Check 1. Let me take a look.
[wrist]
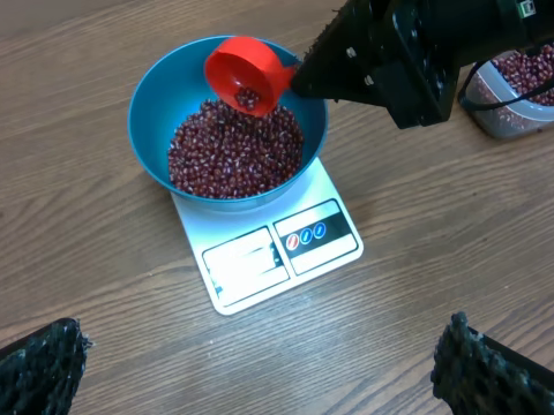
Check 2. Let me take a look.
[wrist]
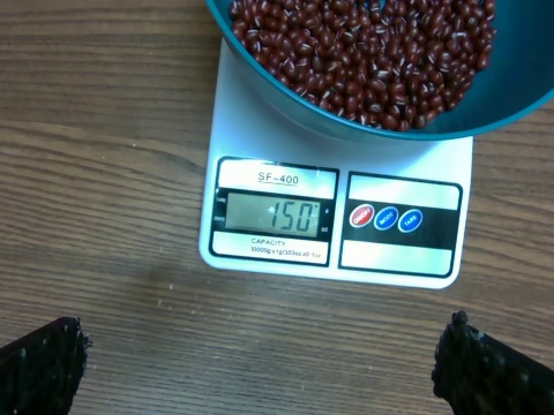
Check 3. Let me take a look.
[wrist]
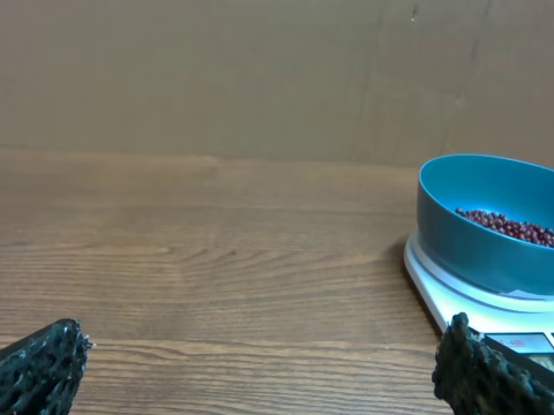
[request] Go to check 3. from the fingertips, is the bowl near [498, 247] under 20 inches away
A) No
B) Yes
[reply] B
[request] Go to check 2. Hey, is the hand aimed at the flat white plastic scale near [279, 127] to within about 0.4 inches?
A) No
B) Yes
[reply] A
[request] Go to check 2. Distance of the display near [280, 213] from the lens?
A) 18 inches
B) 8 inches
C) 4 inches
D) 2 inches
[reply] B
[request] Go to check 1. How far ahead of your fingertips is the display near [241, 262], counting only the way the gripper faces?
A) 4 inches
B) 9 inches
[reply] B
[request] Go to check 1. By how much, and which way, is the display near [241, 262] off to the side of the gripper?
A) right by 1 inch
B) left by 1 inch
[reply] B
